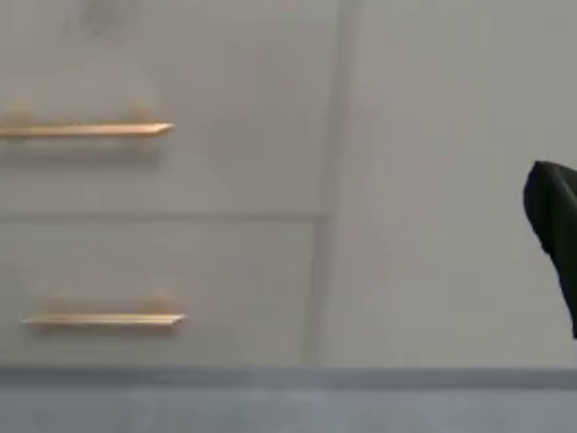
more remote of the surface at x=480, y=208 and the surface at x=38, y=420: the surface at x=38, y=420
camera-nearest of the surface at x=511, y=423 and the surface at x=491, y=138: the surface at x=491, y=138
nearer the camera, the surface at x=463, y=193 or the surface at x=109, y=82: the surface at x=109, y=82
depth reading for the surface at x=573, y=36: 53.5 cm
